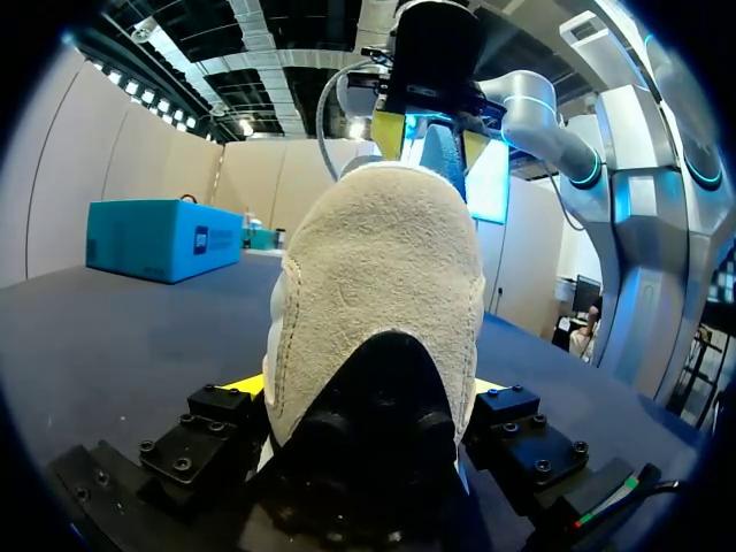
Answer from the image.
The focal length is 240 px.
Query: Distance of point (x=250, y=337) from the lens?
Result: 0.7 ft
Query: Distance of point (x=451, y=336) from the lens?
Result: 0.2 ft
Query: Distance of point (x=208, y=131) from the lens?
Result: 12.5 ft
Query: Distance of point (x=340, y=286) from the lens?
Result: 0.2 ft
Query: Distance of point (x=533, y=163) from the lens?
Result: 9.3 ft
